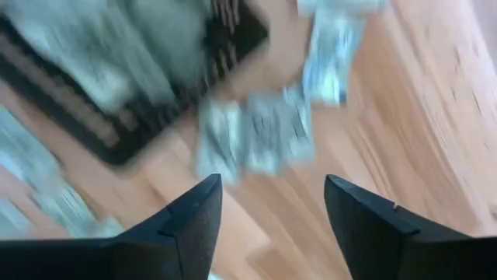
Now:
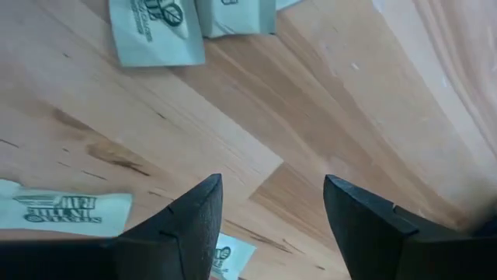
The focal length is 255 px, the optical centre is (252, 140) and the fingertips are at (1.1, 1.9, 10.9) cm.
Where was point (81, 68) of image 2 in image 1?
[175, 171]
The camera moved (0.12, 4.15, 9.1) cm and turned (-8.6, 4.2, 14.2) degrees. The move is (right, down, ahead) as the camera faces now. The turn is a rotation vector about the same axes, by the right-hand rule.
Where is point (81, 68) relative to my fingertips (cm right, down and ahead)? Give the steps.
Match in image 1: (175, 171)
Lens distortion: small
Without the rotation = (175, 171) rotated by (8.6, -4.2, -14.2) degrees = (161, 154)
Shift in y = 154 - 68 = 86 px
Pixels from centre = 154 - 140 = 14 px
Depth = (focal length * move down - pixels from centre * move ahead) / shift = (255 * 4.15 - 14 * 9.1) / 86 = (1058.25 - 127.4) / 86 = 930.85 / 86 = 10.8 cm
Right of the camera = (x - centre x) * depth / focal length = (81 - 252) * 10.8 / 255 = -7.2 cm
Down from the camera = (y - centre y) * depth / focal length = (68 - 140) * 10.8 / 255 = -3.0 cm
Offset = (right, down, depth) - fingertips = (-7.2, -3.0, 10.8) - (1.1, 1.9, 10.9) = (-8.3, -4.9, -0.1) cm
Between the fingers? no
